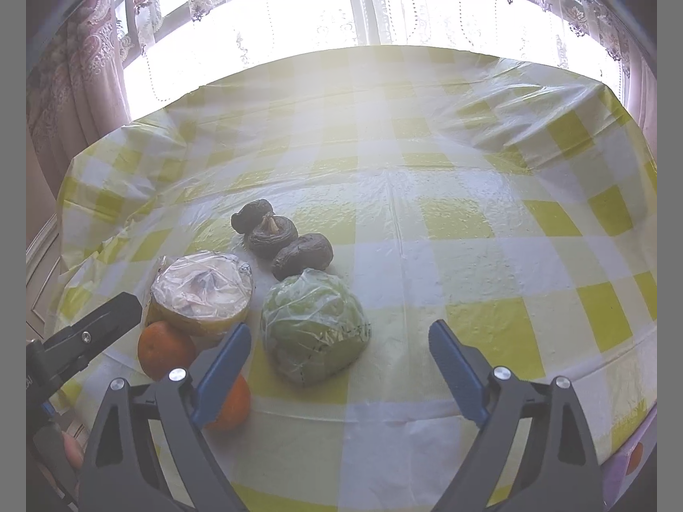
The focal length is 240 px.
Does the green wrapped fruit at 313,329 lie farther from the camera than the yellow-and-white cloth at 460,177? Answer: No
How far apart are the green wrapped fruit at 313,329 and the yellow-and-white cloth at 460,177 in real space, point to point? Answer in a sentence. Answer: It comes to 0.22 m.
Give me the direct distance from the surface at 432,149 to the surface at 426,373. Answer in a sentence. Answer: The distance is about 0.28 m.
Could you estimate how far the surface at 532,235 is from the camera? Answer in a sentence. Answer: The surface at 532,235 sits about 0.16 m away.
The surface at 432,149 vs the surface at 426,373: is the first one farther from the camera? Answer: Yes
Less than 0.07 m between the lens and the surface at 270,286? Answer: No
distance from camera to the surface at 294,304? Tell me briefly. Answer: Roughly 0.11 m from the viewpoint.
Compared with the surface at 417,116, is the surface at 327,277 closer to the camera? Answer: Yes
